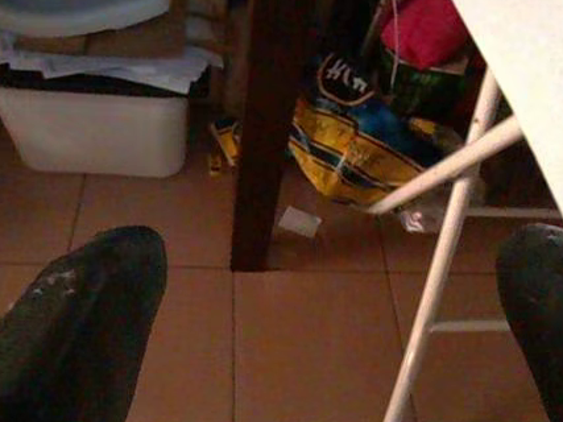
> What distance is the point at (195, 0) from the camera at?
Roughly 89.4 cm
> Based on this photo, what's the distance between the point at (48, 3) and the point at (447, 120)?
Roughly 65.5 cm
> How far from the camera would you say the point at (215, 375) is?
Roughly 78.5 cm
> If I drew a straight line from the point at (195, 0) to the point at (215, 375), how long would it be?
Roughly 59.6 cm
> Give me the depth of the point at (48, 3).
Roughly 80.7 cm
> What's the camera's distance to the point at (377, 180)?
Roughly 81.4 cm
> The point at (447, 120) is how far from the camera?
Roughly 91.9 cm
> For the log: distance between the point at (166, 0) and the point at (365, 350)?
Roughly 62.7 cm
